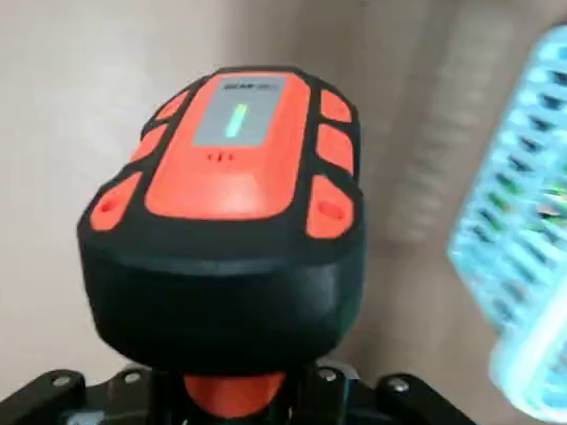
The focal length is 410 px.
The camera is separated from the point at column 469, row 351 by 55.5 cm.
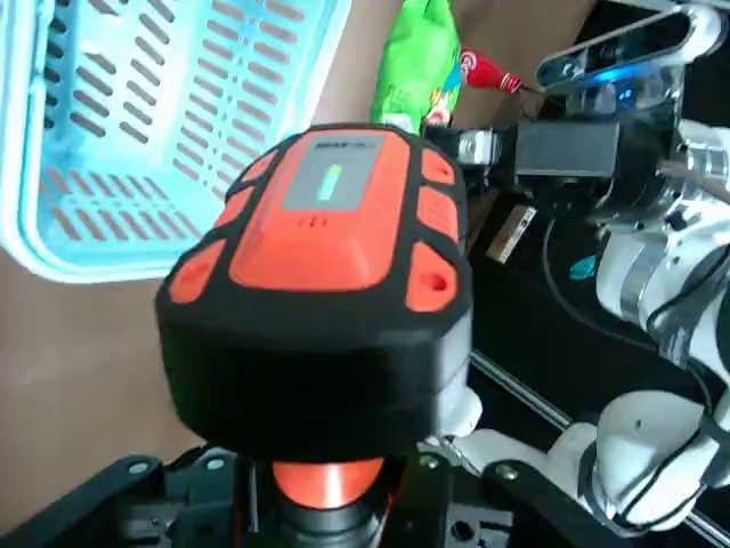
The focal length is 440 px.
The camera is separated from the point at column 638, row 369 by 124.0 cm.
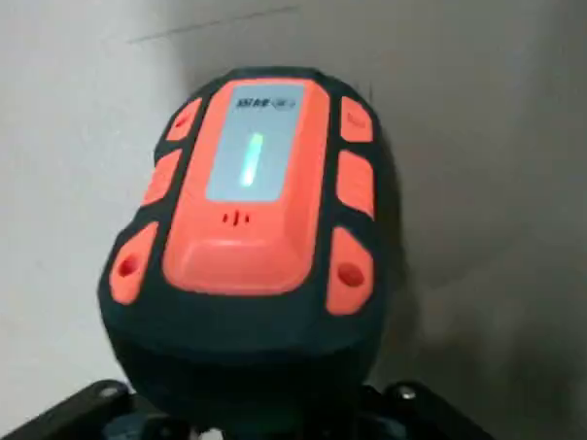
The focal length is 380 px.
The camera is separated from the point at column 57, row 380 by 23.1 cm.
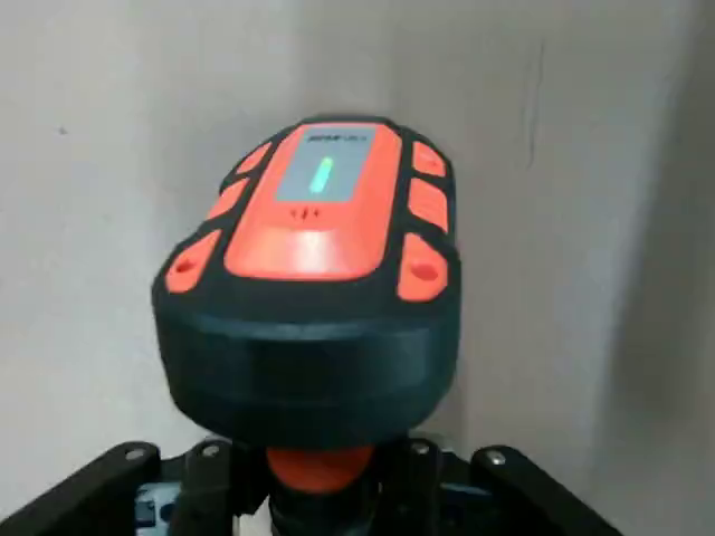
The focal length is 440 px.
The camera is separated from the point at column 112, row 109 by 16.2 cm.
